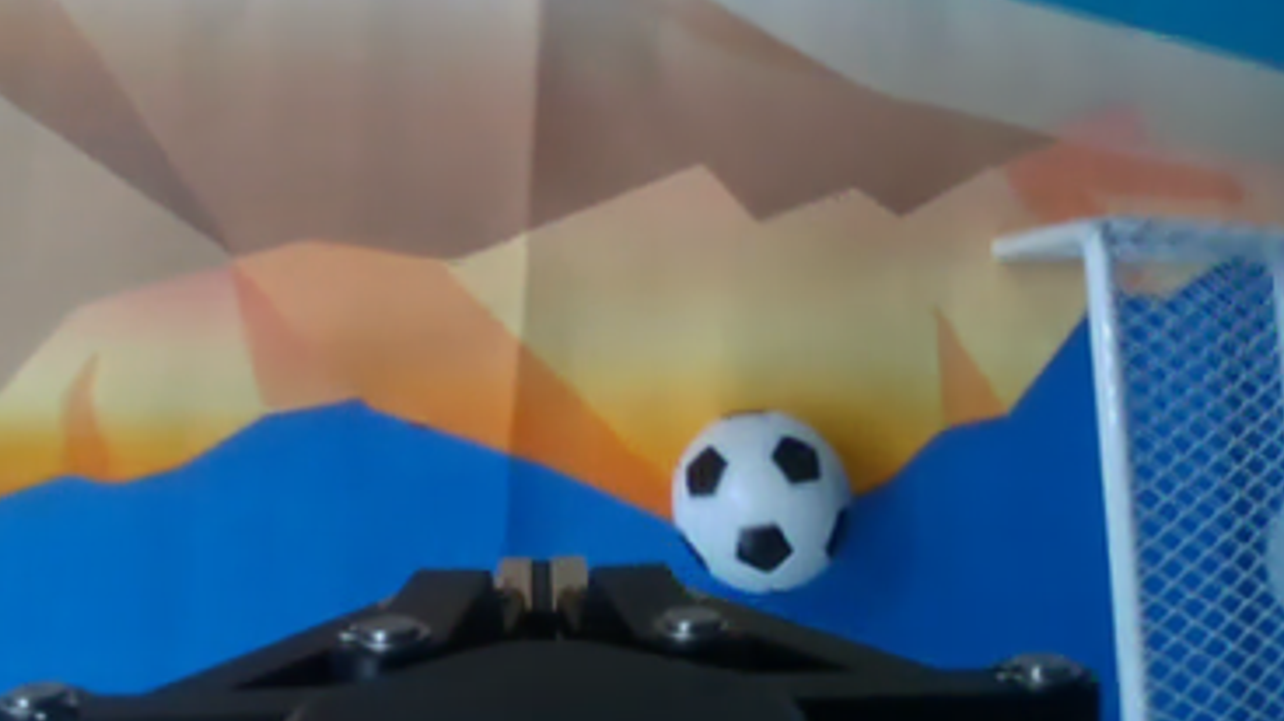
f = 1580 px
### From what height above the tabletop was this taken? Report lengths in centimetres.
The camera is at 32.3 cm.

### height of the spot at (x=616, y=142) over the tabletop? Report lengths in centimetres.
It's 0.0 cm up.

